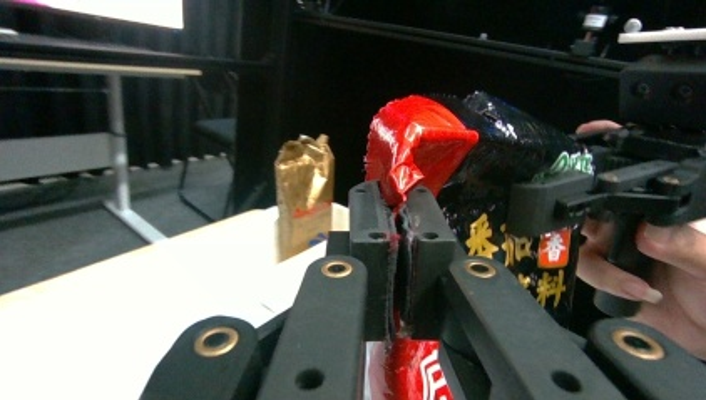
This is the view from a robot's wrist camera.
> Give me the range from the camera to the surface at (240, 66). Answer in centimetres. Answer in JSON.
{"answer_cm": 125.0}
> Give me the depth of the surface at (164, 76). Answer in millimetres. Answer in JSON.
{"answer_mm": 1168}
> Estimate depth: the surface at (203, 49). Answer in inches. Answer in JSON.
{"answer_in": 87.4}
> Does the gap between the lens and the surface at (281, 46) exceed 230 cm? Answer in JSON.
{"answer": false}
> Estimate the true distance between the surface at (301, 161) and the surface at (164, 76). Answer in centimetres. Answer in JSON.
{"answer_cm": 100.8}
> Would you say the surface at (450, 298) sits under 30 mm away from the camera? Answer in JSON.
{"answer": false}
